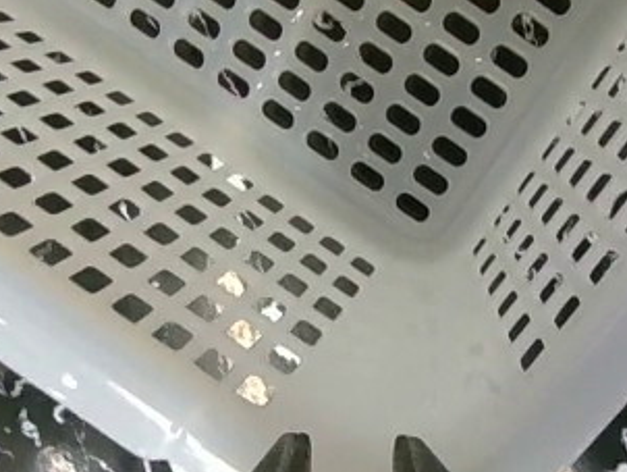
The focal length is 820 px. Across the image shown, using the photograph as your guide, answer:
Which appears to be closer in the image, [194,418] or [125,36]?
[194,418]

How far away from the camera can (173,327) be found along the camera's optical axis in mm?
175

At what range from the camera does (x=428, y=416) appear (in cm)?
17.9

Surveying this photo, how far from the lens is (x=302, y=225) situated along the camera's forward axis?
0.761 feet

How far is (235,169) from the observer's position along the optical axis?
0.236 m

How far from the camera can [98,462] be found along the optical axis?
0.284 meters

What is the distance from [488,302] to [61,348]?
0.329ft

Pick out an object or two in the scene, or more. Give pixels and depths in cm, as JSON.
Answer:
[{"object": "white basket", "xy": [102, 256], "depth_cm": 18.1}]

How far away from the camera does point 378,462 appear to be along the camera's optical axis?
0.540ft

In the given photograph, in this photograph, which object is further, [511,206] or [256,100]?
[256,100]

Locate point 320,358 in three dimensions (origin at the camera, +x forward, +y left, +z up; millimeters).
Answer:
(188, -2, -29)

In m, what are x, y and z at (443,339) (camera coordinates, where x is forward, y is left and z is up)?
(0.205, -0.033, -0.027)

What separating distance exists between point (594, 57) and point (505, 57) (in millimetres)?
24

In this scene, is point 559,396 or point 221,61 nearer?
point 559,396

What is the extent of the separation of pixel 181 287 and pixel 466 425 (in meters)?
0.071

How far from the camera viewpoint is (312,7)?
0.232 metres

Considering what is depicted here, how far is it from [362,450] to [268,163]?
0.101 m

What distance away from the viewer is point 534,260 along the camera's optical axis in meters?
0.188
